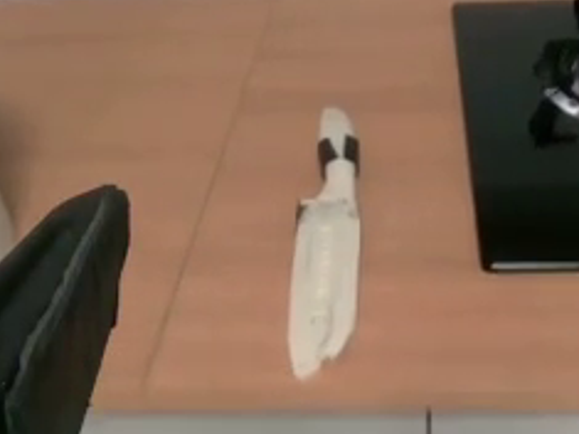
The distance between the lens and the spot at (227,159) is 23 inches.
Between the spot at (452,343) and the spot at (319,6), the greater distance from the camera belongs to the spot at (319,6).
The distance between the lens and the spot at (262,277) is 19 inches.
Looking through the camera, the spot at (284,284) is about 19 inches away.
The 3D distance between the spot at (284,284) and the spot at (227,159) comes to 6 inches.
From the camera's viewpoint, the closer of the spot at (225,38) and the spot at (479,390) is the spot at (479,390).
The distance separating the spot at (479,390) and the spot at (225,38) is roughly 18 inches.
